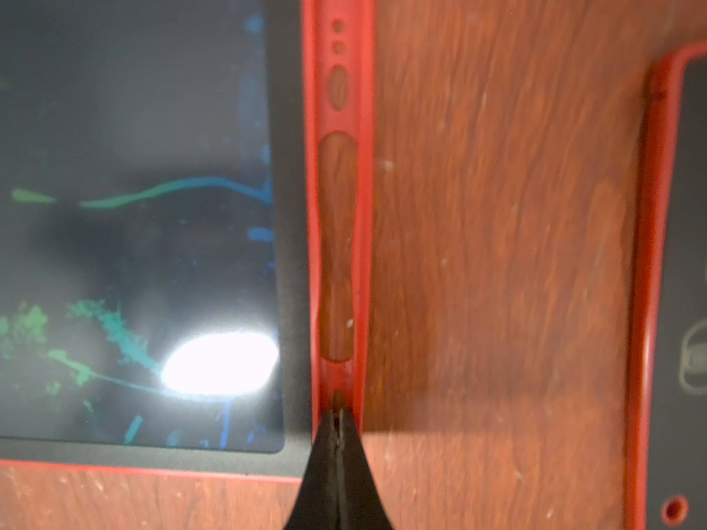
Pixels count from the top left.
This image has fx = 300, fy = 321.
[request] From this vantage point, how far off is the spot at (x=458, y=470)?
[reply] Roughly 0.103 metres.
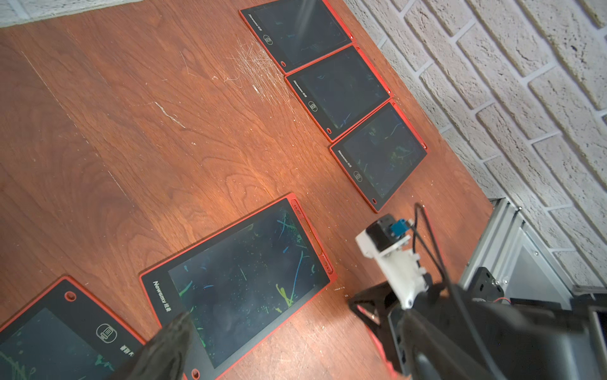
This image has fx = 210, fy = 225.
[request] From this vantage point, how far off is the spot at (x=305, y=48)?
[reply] Roughly 0.424 metres.
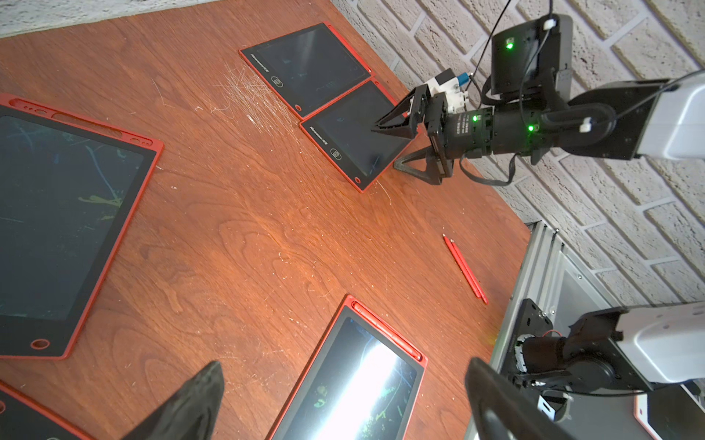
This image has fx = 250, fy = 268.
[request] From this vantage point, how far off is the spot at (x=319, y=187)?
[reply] Roughly 0.365 metres.
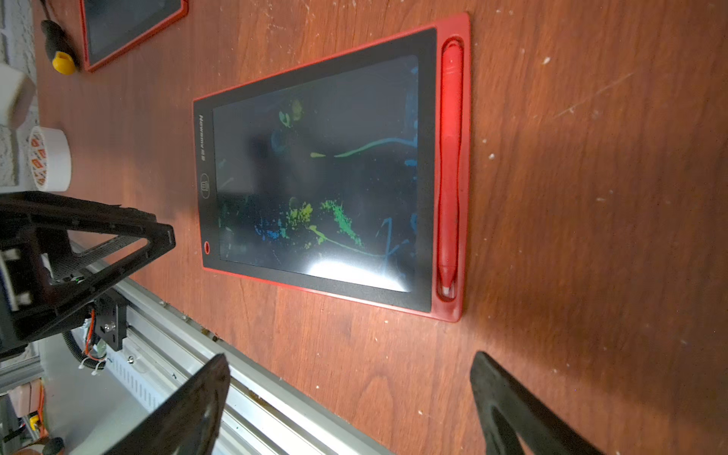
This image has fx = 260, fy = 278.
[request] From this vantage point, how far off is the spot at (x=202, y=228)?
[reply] Roughly 0.222 metres.
